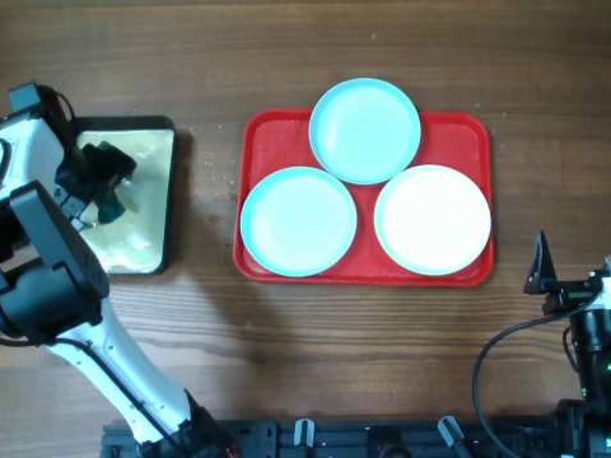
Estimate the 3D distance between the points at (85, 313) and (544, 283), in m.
0.494
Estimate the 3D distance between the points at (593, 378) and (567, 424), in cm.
6.1
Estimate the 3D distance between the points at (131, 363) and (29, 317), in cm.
11.8
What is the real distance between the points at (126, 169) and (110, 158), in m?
0.029
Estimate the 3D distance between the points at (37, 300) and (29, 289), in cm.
1.2
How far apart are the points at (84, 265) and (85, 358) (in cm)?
10.5
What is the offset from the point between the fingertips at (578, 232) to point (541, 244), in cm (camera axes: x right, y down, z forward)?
-5.4, 1.6, -2.1
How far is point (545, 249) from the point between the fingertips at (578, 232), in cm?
6.3
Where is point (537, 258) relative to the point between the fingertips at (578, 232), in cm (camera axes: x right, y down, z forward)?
-5.3, 3.4, -0.4
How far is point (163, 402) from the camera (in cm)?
64.6
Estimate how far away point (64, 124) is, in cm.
72.0
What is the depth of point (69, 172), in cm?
76.5
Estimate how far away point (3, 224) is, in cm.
53.4
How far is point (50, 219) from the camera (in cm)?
51.2
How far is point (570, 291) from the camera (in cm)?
68.0
